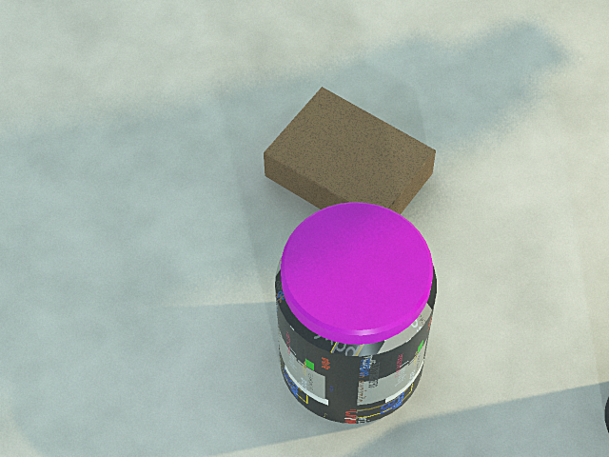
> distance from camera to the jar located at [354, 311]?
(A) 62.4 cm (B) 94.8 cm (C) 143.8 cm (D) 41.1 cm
(A) 62.4 cm
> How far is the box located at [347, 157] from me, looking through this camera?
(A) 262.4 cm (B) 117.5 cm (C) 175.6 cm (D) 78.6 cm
(D) 78.6 cm
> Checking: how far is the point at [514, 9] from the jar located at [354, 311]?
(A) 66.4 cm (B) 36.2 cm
(B) 36.2 cm
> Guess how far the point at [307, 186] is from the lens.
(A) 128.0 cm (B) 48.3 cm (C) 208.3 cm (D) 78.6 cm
(D) 78.6 cm
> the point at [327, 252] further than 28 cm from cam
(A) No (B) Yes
(B) Yes
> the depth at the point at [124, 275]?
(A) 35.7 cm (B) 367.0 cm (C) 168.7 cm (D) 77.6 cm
(D) 77.6 cm
